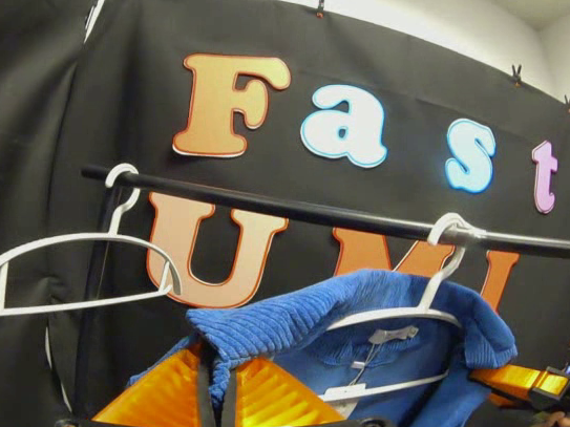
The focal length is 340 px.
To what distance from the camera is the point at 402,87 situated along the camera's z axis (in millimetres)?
840

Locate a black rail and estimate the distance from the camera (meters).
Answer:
(349, 220), 0.286 meters

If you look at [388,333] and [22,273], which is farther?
[22,273]

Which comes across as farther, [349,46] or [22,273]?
[349,46]

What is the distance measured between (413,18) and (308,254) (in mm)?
1054

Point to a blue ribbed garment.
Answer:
(380, 344)

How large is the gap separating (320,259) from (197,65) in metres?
0.635

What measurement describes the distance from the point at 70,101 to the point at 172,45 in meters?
0.336

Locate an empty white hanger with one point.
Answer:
(55, 273)

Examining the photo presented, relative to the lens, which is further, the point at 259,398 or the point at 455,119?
the point at 455,119

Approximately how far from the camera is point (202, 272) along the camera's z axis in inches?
29.62

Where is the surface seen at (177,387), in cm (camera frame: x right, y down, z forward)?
(-3.4, 7.2, 10.1)

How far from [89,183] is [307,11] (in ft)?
2.754

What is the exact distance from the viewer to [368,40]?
2.788ft

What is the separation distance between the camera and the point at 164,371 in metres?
0.109

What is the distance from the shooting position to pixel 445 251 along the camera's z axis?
81.7 centimetres

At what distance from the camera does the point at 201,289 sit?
0.749 meters

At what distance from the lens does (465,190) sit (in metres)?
0.829

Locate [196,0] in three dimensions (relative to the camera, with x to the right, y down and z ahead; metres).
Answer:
(-0.237, -0.725, 0.792)

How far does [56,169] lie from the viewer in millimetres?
716
